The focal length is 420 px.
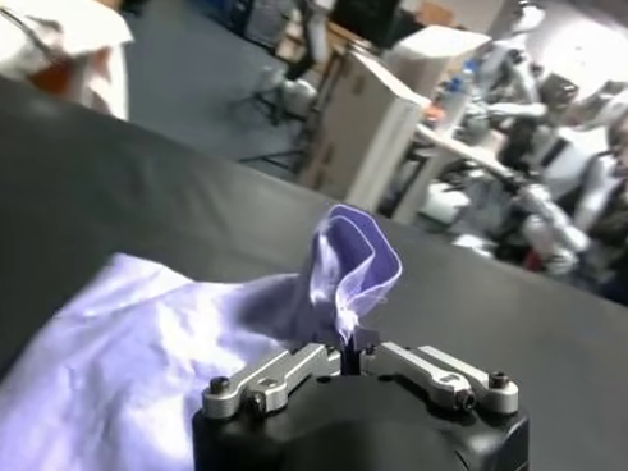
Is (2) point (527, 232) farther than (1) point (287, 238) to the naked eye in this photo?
Yes

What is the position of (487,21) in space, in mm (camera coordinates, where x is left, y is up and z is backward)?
(-2642, 3247, -6239)

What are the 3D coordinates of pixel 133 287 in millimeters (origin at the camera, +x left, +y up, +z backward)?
(137, -39, -323)

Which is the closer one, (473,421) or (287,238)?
(473,421)

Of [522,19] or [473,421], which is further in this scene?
[522,19]

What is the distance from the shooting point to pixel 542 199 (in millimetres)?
1691

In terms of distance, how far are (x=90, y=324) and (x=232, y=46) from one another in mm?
5274

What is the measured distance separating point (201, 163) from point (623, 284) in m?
3.24

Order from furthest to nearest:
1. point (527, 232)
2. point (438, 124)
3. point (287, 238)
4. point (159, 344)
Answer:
point (527, 232), point (438, 124), point (287, 238), point (159, 344)

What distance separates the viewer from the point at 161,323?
0.966 feet

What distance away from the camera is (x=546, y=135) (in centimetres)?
207.0

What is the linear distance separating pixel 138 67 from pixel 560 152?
292.0 centimetres

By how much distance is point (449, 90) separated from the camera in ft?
4.81

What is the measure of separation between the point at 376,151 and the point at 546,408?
39.90 inches

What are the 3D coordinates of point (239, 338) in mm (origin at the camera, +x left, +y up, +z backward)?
(53, -73, -301)

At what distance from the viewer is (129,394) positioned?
247mm

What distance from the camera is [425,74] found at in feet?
8.06

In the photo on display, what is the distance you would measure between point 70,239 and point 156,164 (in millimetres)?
172

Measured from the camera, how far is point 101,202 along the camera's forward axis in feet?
1.33

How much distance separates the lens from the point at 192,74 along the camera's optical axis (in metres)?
3.58

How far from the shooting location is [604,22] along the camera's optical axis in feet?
18.40

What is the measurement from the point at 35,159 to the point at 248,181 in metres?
0.24

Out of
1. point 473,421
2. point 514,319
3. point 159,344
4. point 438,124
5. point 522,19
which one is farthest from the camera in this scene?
point 522,19
